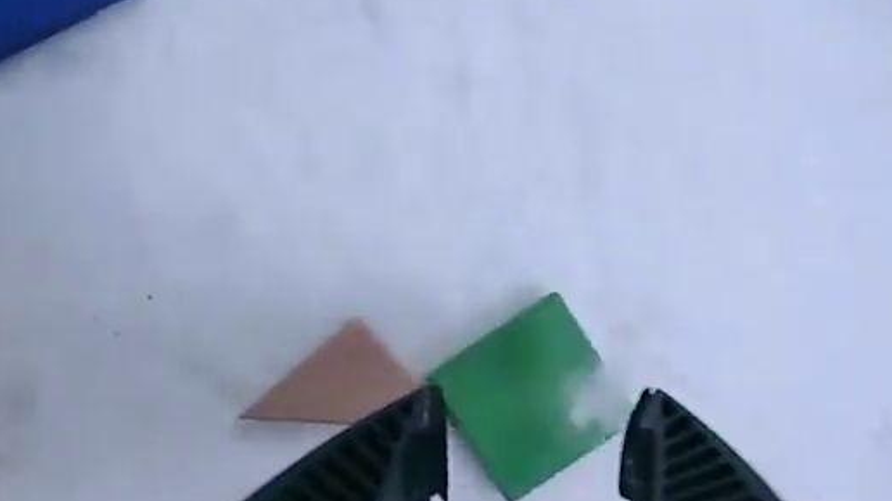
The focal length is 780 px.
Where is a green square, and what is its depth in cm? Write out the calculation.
Position in the image: (522, 393)
Edges: (465, 441), (597, 353)
Size in pixels = sqrt((597 - 465)^2 + (441 - 353)^2) = 159 px
Real size: about 3.6 cm
Distance from the camera = focal length * real size / size in pixels = 780 * 3.6 / 159 = 17.7 cm
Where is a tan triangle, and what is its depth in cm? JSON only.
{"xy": [337, 375], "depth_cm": 17.6}
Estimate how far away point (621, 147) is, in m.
0.187
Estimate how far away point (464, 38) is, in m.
0.185
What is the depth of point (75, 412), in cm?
17.8
